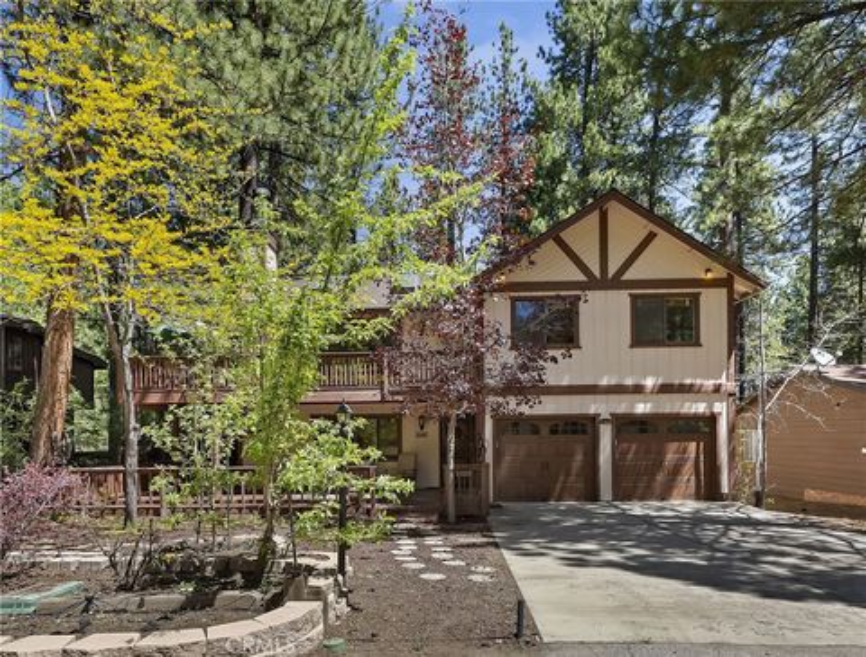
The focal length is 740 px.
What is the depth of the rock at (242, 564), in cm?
766.0
